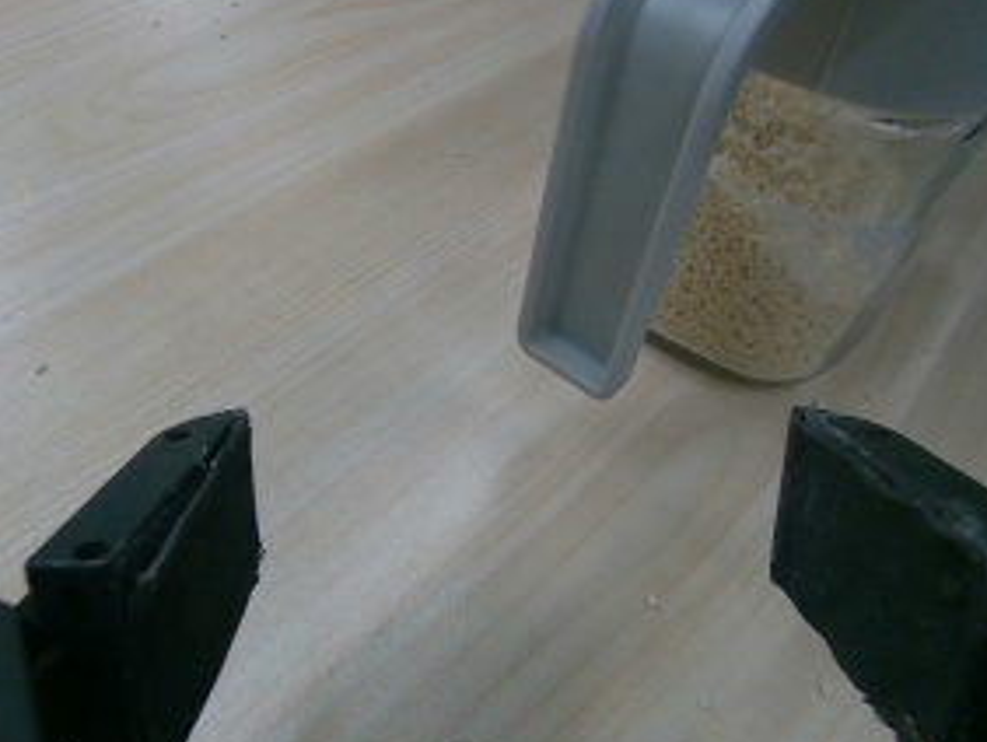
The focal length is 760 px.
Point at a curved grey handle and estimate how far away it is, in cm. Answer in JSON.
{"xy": [673, 29], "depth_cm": 9.8}
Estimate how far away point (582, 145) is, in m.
0.112
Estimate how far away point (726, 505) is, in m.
0.153
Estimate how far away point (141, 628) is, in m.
0.066
